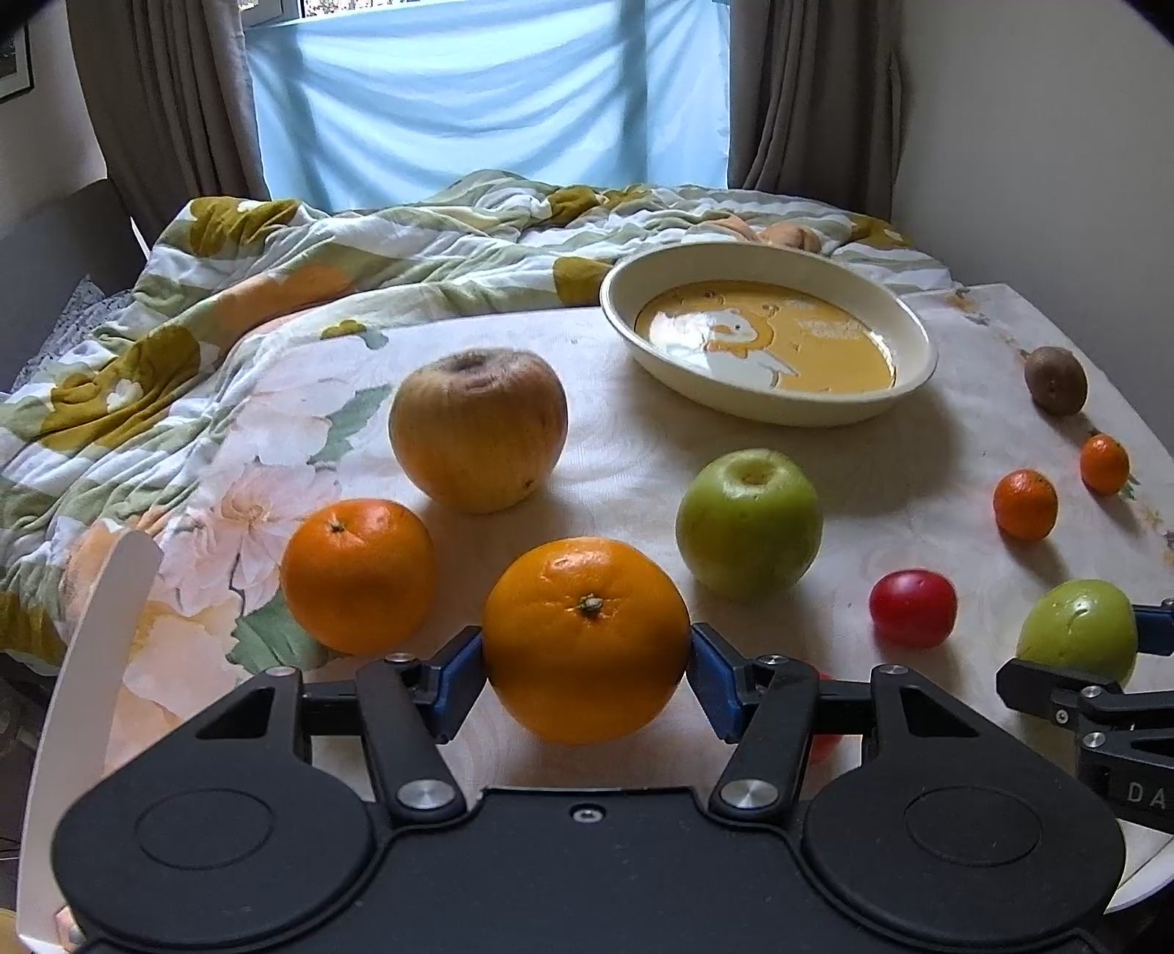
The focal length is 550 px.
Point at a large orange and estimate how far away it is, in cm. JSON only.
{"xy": [586, 638], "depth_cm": 12.8}
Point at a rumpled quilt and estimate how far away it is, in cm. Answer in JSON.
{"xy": [220, 293], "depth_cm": 70.3}
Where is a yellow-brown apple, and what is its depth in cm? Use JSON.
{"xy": [477, 429], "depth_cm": 19.0}
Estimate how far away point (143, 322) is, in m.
0.704
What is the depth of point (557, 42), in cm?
102.4
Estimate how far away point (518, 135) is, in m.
1.212
